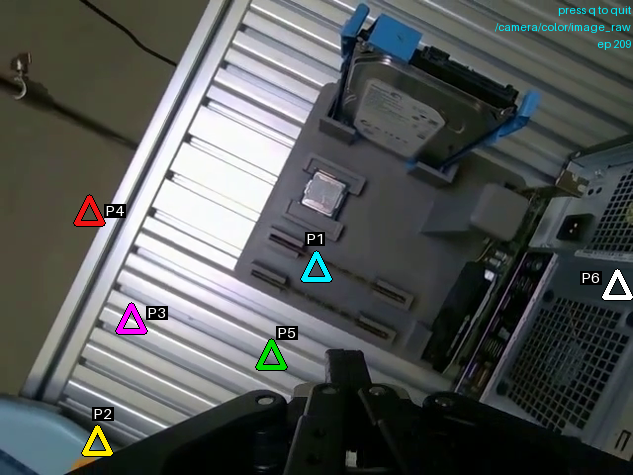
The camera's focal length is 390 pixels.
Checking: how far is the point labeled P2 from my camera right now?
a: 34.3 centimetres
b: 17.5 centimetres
a

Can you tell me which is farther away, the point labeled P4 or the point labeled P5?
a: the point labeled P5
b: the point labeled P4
b

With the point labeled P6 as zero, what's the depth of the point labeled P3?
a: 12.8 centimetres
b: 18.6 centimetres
a

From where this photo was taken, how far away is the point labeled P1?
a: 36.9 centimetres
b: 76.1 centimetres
a

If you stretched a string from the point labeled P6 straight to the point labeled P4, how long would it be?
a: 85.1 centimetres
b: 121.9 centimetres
b

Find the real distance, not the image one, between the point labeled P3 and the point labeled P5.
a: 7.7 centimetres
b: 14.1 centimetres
b

